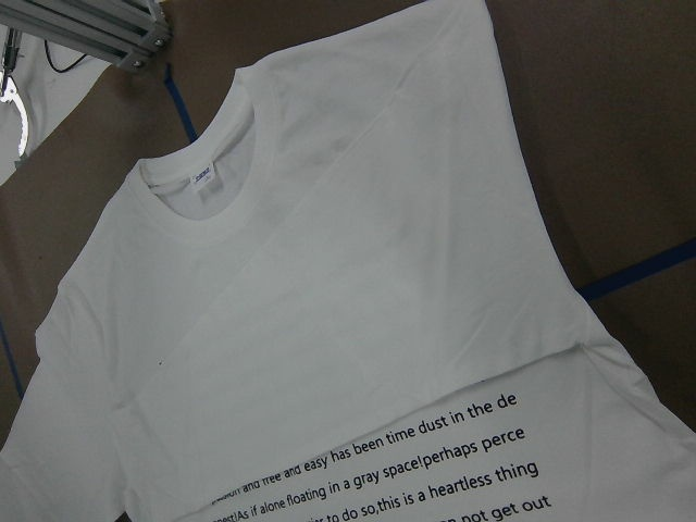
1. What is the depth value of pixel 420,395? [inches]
14.9 inches from the camera.
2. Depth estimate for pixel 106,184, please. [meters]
0.540 meters.
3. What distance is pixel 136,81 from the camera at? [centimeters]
Approximately 51.3 centimeters.
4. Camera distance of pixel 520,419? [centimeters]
That's 34.6 centimeters.
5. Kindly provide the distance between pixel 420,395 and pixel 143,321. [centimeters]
30.4 centimeters or so.
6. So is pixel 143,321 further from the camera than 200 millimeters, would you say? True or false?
True
